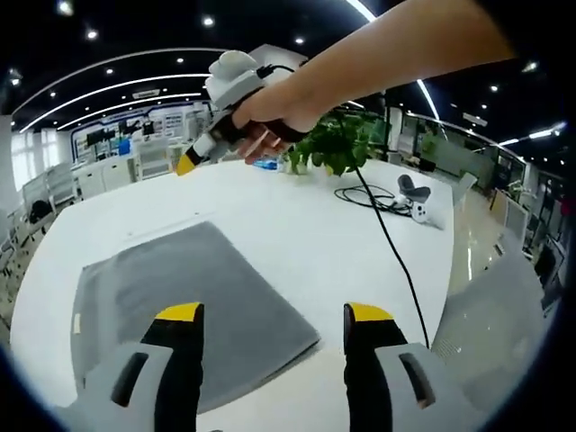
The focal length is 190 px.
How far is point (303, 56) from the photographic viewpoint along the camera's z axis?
278.2 centimetres

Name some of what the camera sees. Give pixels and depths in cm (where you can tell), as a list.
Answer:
- grey towel (171, 292): 25.8 cm
- green plant (337, 144): 64.7 cm
- white table (297, 220): 48.7 cm
- black cable (392, 247)

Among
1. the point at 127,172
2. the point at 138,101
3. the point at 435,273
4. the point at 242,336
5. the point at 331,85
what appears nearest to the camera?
the point at 331,85

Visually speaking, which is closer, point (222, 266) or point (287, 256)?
point (222, 266)

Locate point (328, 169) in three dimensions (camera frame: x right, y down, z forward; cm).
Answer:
(18.4, -19.6, 71.2)

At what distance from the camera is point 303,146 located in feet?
2.284

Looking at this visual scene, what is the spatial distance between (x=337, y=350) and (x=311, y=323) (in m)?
0.055

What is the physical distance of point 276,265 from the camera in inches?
13.34

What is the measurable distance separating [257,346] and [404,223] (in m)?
0.527

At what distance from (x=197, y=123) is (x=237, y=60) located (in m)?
3.395

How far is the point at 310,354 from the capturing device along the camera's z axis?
0.191m

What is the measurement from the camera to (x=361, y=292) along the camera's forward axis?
0.925ft

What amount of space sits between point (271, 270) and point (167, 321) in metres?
0.254

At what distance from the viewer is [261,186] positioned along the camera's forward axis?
715 millimetres

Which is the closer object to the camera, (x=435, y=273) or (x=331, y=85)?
(x=331, y=85)

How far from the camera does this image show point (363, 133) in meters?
0.665

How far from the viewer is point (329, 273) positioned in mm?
324

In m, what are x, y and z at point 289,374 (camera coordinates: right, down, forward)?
(0.009, 0.177, 0.166)
